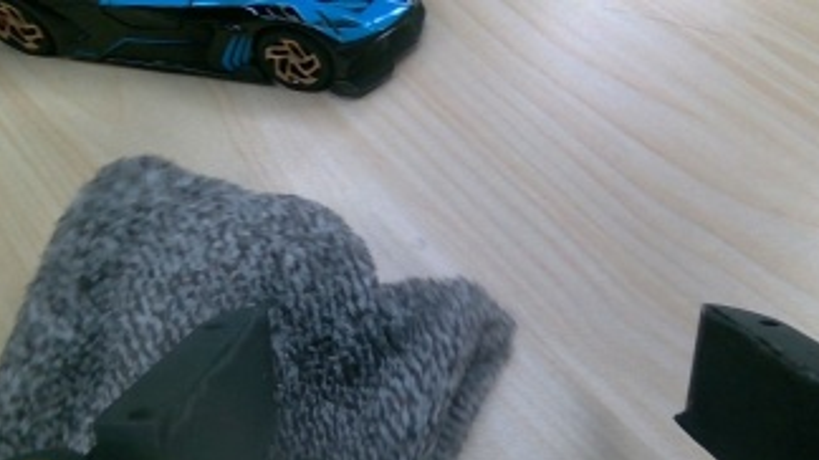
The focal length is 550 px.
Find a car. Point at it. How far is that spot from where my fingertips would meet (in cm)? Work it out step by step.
Where the fingertips would meet: pixel (475, 334), depth ≈ 11.2 cm
Car: pixel (213, 31), depth ≈ 16.0 cm
Ahead = object depth - fingertip depth = 16.0 - 11.2 = 4.8 cm
Right of the fingertips ≈ -7.3 cm
Down from the fingertips ≈ -8.6 cm
Straight-line distance = √(ahead² + right² + down²) = √(4.8² + (-7.3)² + (-8.6)²) = 12.3 cm
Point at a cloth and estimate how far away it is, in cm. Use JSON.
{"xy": [276, 289], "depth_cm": 9.7}
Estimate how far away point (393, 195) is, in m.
0.155
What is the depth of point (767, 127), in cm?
16.9
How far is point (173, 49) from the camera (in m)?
0.167
